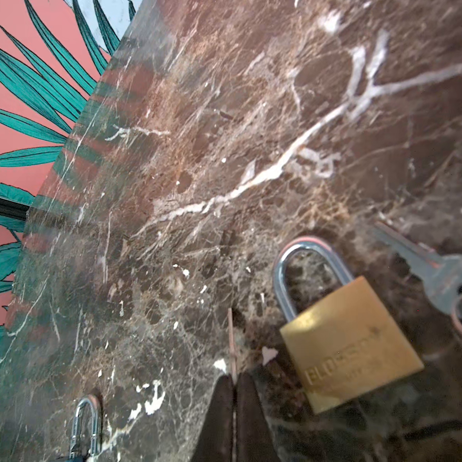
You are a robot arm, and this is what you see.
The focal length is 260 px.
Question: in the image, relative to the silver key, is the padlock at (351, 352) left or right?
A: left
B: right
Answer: A

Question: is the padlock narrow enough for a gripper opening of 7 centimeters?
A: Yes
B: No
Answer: A

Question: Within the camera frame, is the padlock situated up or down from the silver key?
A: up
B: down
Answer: B

